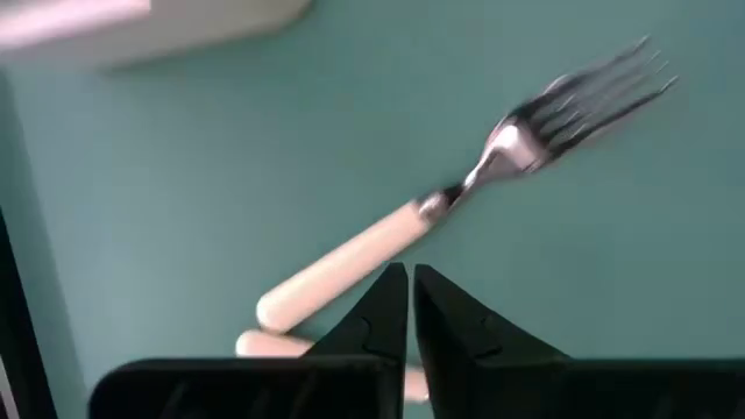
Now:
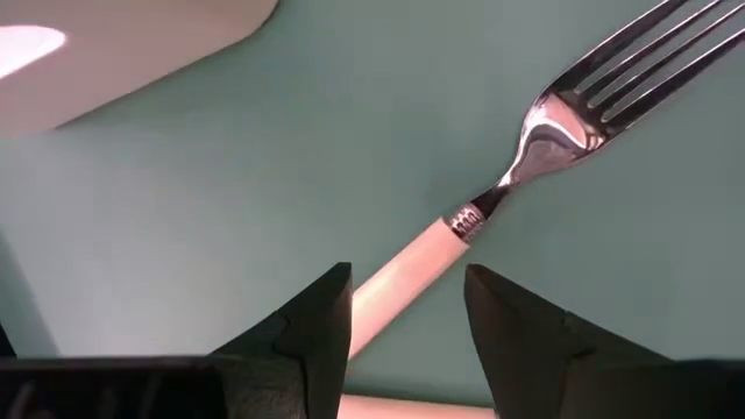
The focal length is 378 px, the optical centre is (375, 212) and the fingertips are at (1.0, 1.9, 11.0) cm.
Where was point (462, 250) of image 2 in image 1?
[426, 228]
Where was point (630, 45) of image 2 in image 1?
[576, 87]
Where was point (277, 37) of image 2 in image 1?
[304, 31]
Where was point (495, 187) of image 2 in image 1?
[461, 182]
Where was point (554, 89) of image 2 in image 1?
[517, 114]
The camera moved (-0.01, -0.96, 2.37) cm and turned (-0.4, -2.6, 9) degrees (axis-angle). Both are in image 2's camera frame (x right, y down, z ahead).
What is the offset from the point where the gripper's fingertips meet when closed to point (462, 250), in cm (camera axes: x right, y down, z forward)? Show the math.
Match in image 1: (426, 228)
Lens distortion: small
Without the rotation = (426, 228) rotated by (0.4, 2.6, -9) degrees = (445, 216)
Shift in y = 216 - 250 = -34 px
Pixels from centre = 216 - 212 = 4 px
Depth = (focal length * move down - pixels from centre * move ahead) / shift = (378 * (-0.96) - 4 * 2.37) / (-34) = (-362.88 - 9.48) / (-34) = -372.36 / (-34) = 11.0 cm
Right of the camera = (x - centre x) * depth / focal length = (462 - 375) * 11.0 / 378 = 2.5 cm
Down from the camera = (y - centre y) * depth / focal length = (250 - 212) * 11.0 / 378 = 1.1 cm
Offset = (right, down, depth) - fingertips = (2.5, 1.1, 11.0) - (1.0, 1.9, 11.0) = (1.5, -0.8, 0.0) cm
If I closed now, would that point be between the fingertips? yes
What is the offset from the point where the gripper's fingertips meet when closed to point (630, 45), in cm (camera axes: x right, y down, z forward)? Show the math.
Match in image 1: (576, 87)
Lens distortion: small
Without the rotation = (576, 87) rotated by (0.4, 2.6, -9) degrees = (576, 49)
Shift in x = 576 - 630 = -54 px
Pixels from centre = 576 - 375 = 201 px
Depth = (focal length * move right - pixels from centre * move ahead) / shift = (378 * (-0.01) - 201 * 2.37) / (-54) = (-3.78 - 476.37) / (-54) = -480.15 / (-54) = 8.9 cm
Right of the camera = (x - centre x) * depth / focal length = (630 - 375) * 8.9 / 378 = 6.0 cm
Down from the camera = (y - centre y) * depth / focal length = (45 - 212) * 8.9 / 378 = -3.9 cm
Offset = (right, down, depth) - fingertips = (6.0, -3.9, 8.9) - (1.0, 1.9, 11.0) = (5.0, -5.8, -2.1) cm
If I closed now, would that point be between the fingertips? no
